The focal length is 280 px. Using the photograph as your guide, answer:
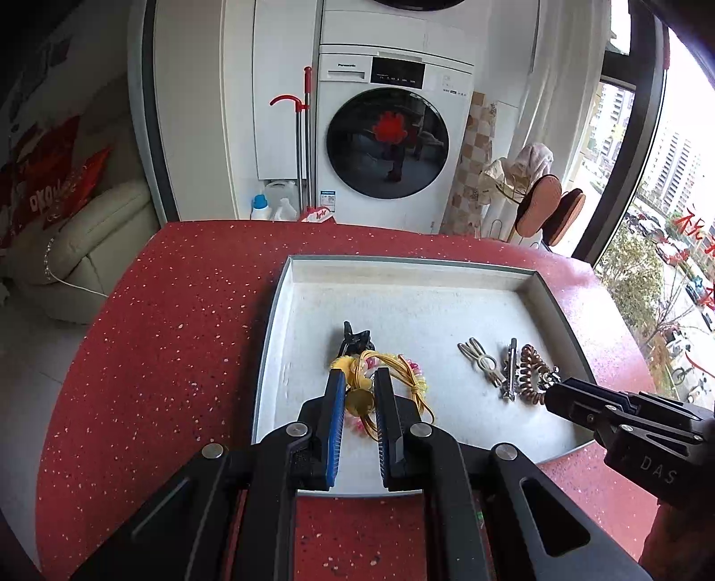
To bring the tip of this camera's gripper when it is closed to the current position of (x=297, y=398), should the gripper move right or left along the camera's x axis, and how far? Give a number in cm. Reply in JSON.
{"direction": "left", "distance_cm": 4.9}

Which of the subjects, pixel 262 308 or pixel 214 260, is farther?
pixel 214 260

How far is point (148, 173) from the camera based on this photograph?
0.710 meters

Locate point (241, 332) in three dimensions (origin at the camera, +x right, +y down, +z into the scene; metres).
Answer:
(-0.111, 0.025, 0.240)

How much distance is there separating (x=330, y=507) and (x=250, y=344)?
153 mm

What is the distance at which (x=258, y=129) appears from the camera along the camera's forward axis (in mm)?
912

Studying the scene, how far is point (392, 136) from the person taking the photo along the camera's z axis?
0.932 meters

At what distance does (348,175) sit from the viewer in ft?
3.512

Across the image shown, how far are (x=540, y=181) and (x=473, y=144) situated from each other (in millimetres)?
482

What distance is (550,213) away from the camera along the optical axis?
27.03 inches

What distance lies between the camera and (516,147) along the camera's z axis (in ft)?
3.018

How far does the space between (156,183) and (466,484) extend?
3.811 feet

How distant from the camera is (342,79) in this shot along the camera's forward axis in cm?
75.9

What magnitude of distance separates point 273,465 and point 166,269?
33.8cm

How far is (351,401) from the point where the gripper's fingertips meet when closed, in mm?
19

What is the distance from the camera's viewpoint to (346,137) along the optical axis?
94.4 cm

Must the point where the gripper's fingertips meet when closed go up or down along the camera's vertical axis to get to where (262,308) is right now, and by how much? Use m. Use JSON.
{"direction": "up", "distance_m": 0.032}

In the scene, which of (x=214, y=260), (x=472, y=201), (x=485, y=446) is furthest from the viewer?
(x=472, y=201)

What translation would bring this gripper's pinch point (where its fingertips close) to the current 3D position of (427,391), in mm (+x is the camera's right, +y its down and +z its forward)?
(54, 35, 80)

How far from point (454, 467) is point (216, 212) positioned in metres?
1.060

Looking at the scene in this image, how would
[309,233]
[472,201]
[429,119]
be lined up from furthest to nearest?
[472,201], [429,119], [309,233]

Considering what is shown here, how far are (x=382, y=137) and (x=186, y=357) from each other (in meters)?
1.042

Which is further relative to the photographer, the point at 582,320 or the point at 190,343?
the point at 582,320

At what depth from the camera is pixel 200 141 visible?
0.666 meters

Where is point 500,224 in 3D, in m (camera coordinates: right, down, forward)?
(0.646, -0.376, 1.118)

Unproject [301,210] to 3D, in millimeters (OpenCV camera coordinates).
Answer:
(-231, -371, 1012)

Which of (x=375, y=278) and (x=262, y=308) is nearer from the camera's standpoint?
(x=262, y=308)
